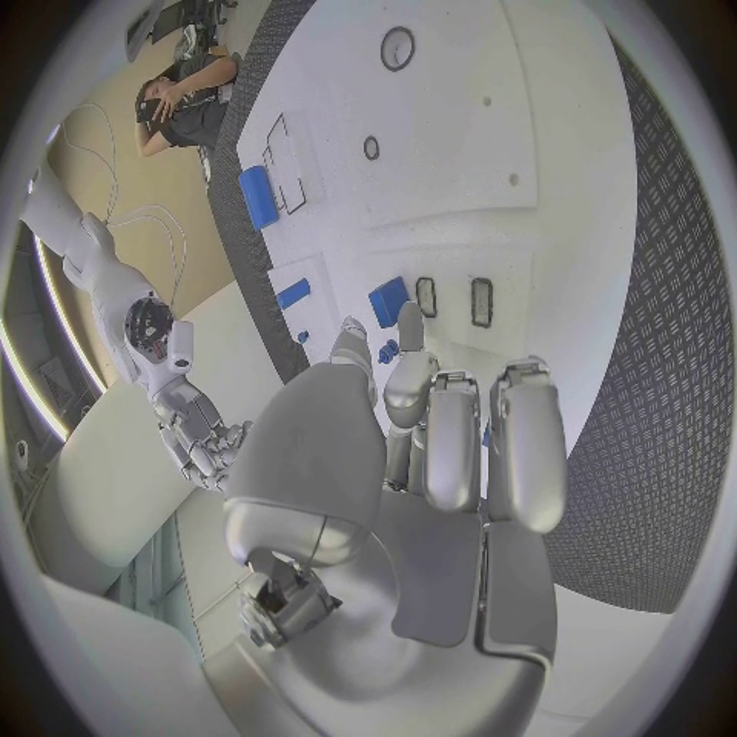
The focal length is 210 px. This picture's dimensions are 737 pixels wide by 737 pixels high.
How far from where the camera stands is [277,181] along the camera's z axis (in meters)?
0.169

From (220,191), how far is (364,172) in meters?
0.454

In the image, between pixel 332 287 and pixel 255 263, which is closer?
pixel 332 287

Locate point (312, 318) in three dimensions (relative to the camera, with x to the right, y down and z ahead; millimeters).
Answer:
(-74, -54, 252)

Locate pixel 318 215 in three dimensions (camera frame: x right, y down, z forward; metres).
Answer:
(-0.048, -0.114, 0.165)

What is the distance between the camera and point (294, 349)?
416mm

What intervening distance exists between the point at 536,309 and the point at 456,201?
60mm

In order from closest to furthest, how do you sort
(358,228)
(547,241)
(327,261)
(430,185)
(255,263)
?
(547,241)
(430,185)
(358,228)
(327,261)
(255,263)

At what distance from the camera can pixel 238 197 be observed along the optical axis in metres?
0.279

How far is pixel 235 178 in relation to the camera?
25.6 centimetres

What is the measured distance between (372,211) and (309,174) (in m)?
0.065

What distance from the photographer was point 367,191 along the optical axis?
0.118 meters

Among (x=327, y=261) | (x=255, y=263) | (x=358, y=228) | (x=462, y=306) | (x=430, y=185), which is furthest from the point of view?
(x=255, y=263)

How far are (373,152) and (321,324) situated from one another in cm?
17.0

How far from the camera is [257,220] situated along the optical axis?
0.631 feet

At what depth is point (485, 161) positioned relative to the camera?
66 mm

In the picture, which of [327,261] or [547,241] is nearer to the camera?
[547,241]

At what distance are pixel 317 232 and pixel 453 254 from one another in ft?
0.442

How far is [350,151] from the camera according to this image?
0.357ft

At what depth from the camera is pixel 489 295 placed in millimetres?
99

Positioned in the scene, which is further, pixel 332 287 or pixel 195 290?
pixel 195 290

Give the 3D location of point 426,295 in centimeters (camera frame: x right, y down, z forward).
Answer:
(3.5, -4.0, 12.8)

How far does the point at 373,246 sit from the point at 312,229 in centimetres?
8.2
